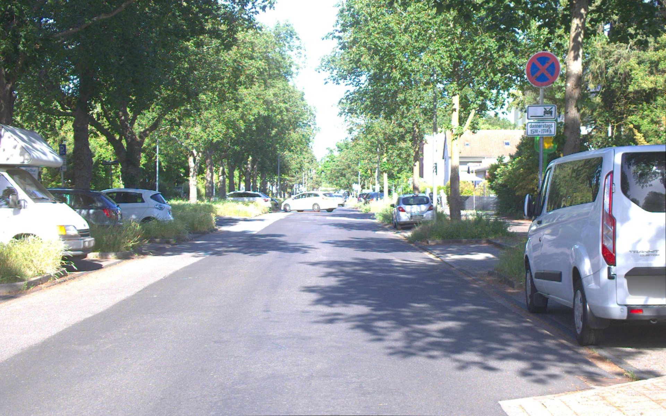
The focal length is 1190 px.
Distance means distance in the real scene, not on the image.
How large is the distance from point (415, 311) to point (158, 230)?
19969 mm

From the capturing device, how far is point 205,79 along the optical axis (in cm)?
4230

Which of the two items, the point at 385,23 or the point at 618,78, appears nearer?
the point at 385,23

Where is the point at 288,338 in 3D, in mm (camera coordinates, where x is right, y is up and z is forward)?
(-443, -1399, 12464)

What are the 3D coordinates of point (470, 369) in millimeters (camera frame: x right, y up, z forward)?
(1219, -1440, 10380)

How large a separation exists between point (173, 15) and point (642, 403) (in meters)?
21.3

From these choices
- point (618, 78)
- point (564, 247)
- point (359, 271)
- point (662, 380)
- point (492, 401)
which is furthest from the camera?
point (618, 78)

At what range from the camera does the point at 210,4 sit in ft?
94.0

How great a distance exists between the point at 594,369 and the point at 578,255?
5.99 ft

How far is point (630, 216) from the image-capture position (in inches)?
437

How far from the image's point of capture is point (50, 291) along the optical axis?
18634 mm

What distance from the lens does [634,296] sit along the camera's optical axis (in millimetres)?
11131

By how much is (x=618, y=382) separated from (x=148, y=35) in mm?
22992

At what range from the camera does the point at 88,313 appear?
15.0 metres

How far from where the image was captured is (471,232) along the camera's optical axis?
35.9 meters

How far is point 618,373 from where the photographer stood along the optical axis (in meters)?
10.8

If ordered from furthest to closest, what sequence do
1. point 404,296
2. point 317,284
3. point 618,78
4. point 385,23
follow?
1. point 618,78
2. point 385,23
3. point 317,284
4. point 404,296

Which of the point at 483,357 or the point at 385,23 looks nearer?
the point at 483,357

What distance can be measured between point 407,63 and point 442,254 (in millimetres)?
7887

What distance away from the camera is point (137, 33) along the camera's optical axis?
3108cm

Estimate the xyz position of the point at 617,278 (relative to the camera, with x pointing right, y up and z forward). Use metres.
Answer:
(2.70, -0.70, 11.17)

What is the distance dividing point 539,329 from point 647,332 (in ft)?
8.93

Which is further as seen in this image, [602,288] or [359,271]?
[359,271]
